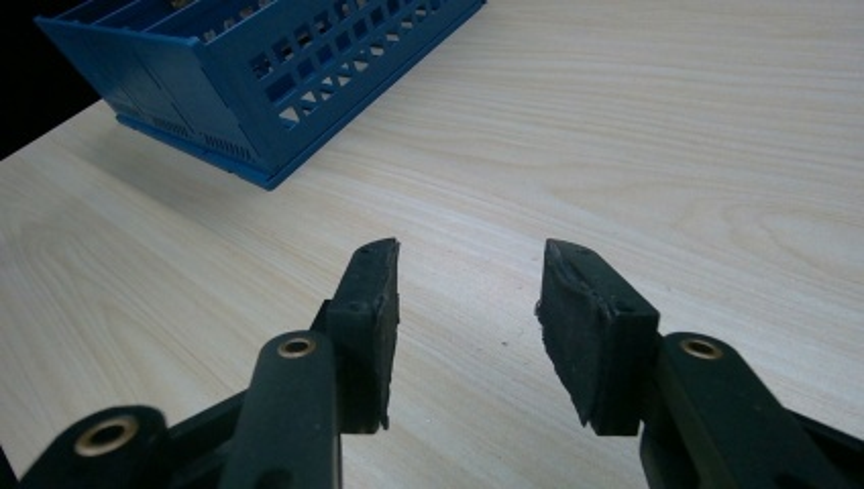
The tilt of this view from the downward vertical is 43°.
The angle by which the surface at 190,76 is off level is 90°.
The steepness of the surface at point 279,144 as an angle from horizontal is 89°.
